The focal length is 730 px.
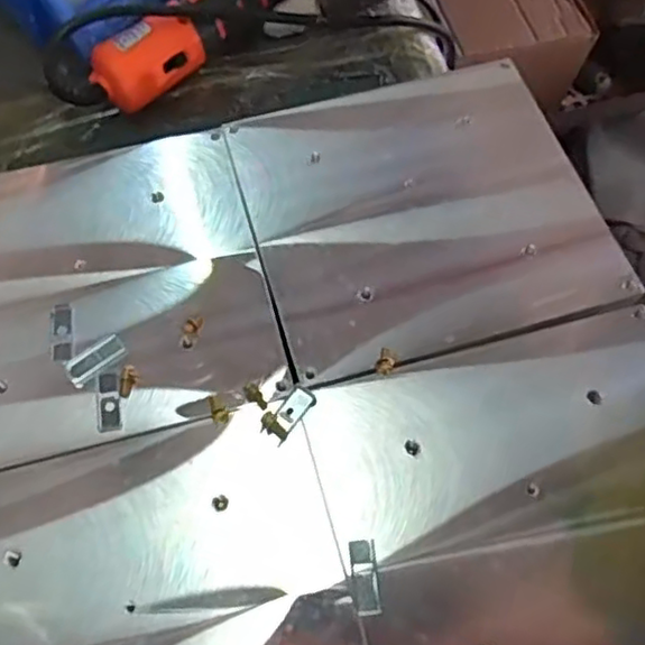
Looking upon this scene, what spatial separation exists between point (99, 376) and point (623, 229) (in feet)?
3.30

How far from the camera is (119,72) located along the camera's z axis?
1.338 ft

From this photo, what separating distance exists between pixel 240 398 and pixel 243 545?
0.191ft

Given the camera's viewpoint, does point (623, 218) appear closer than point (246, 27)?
No

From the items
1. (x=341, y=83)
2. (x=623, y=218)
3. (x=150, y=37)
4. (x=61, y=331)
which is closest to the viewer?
(x=61, y=331)

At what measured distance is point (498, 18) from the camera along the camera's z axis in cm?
79.6

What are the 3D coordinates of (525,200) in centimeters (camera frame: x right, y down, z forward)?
(9.6, -5.8, 34.7)

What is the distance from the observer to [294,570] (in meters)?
0.27

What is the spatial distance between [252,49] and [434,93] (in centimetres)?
14.9

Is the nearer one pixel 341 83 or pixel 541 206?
pixel 541 206

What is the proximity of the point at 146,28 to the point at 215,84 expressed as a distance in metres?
0.06

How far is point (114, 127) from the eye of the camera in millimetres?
434

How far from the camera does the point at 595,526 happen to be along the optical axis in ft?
0.94

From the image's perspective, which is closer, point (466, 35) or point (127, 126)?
point (127, 126)

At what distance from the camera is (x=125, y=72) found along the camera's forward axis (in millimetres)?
407

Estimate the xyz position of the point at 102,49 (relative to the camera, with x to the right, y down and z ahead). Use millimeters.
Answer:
(-128, -158, 415)

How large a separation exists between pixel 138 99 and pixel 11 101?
0.293 feet

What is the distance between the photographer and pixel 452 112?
1.206 feet

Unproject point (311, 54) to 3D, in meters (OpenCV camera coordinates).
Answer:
(-0.007, -0.172, 0.463)

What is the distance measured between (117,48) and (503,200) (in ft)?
0.77

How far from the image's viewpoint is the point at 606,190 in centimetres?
111.8

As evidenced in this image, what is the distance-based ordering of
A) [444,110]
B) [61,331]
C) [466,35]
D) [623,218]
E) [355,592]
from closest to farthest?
[355,592]
[61,331]
[444,110]
[466,35]
[623,218]

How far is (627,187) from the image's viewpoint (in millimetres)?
1110
